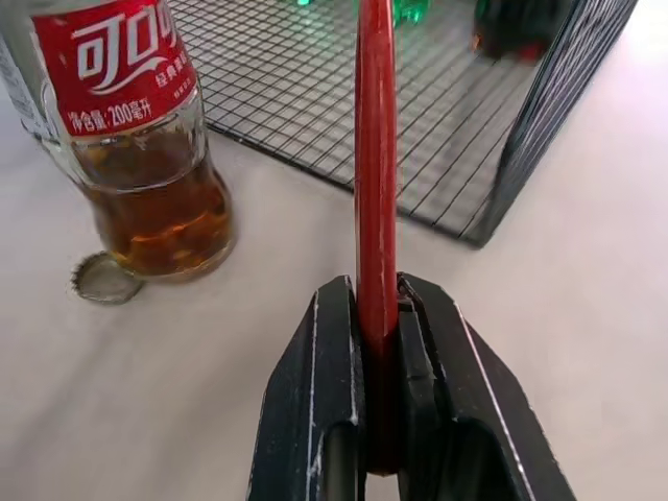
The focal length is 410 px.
Query: Estimate the depth separation of pixel [122, 303] relative to pixel [139, 444].
Result: 38mm
Query: Where in the image do you see a small silver crimped bottle cap, and how far from the camera (in millimetres)?
Result: [103, 280], 188mm
